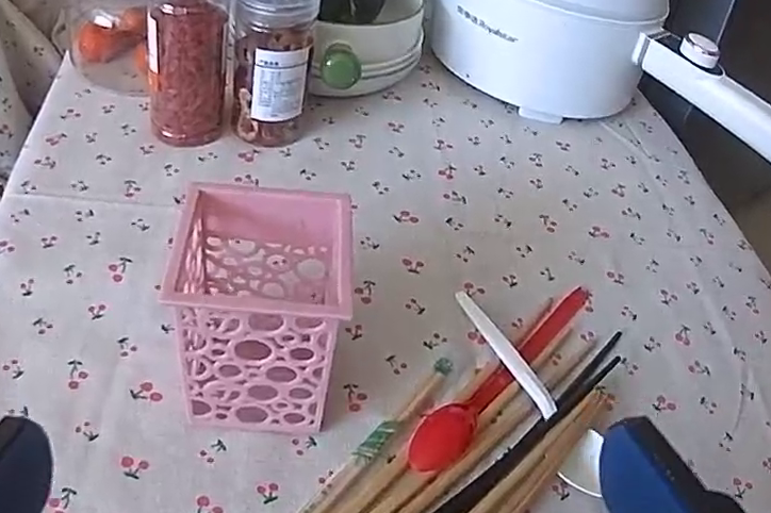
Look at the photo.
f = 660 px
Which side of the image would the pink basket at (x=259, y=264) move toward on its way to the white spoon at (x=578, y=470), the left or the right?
Right
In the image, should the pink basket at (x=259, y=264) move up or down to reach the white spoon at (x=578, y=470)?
Down
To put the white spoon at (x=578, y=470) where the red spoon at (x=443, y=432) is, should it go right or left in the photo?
Left
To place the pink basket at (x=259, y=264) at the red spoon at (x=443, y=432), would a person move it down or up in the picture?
Down
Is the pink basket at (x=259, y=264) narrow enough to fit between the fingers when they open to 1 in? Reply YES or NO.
NO
